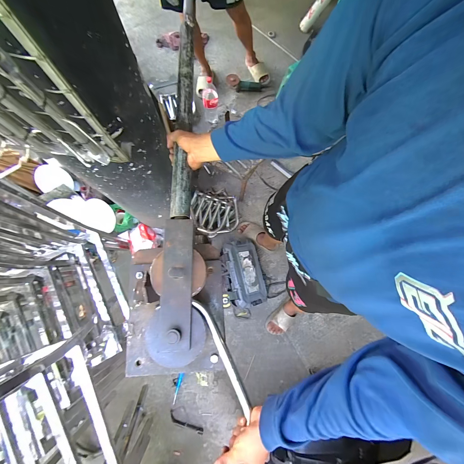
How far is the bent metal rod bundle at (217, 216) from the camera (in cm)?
146.5
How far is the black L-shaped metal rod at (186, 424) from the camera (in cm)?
124.8
